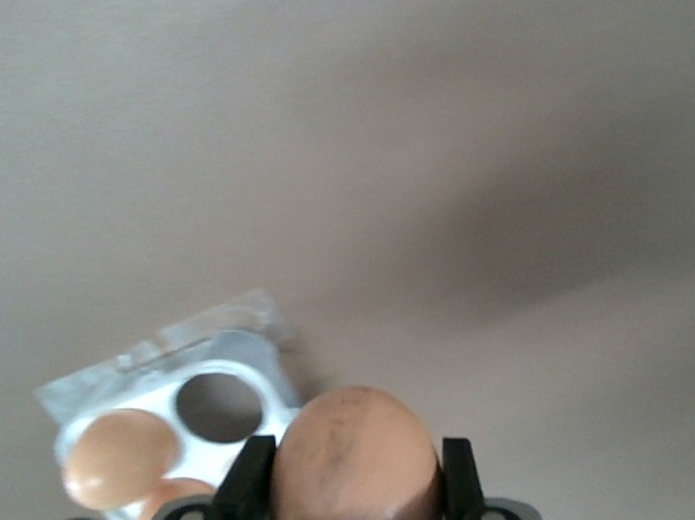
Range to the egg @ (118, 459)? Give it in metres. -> ~0.252 metres
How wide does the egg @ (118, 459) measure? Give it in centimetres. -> ~3.9 centimetres
